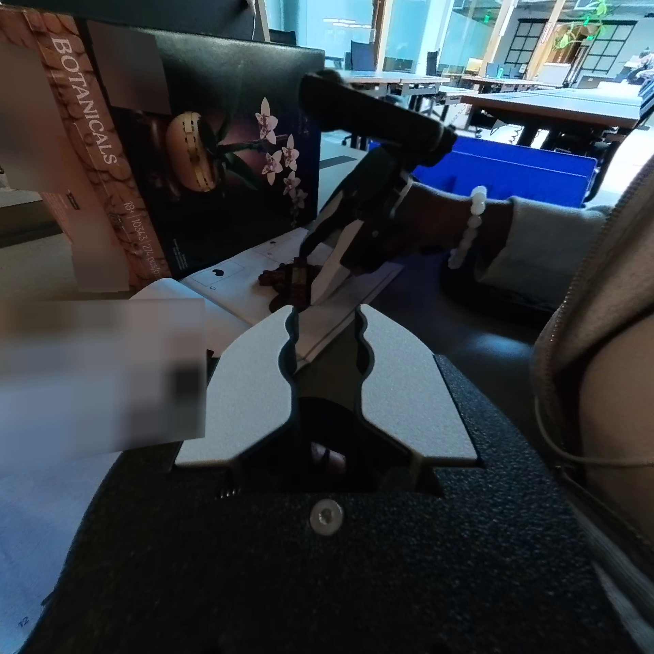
[request] Need depth of the spot at pixel x=402, y=129 from the camera.
[reply] 8.1 in
[request] Could you check if the spot at pixel x=225, y=379 is closer to the camera than 1.5 in?
[reply] No
[request] Out of the spot at pixel x=527, y=107 and the spot at pixel x=540, y=345, which is closer in?
[reply] The spot at pixel x=540, y=345
[request] Camera-to-spot at pixel x=155, y=473 range?
[reply] 2.4 in
[request] Based on this photo, what's the distance between the spot at pixel x=402, y=129 and the spot at pixel x=251, y=584?
[reply] 10.2 in
[request] depth of the spot at pixel x=251, y=584
[reply] 1.7 in
